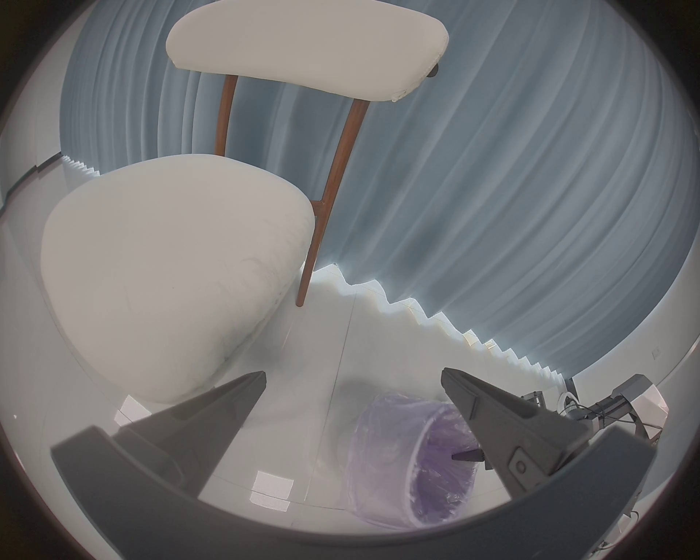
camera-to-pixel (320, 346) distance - 595 millimeters
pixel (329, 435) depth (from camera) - 423 millimeters
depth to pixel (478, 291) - 761 millimeters
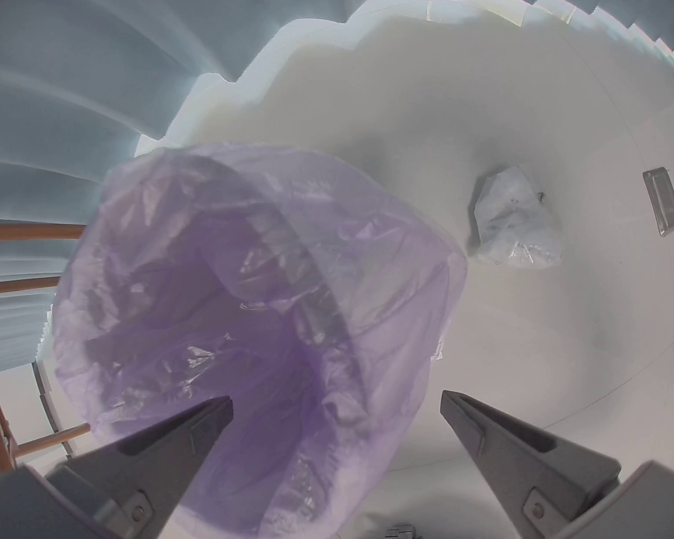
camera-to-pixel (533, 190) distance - 198 millimeters
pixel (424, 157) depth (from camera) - 282 millimeters
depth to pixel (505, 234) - 209 millimeters
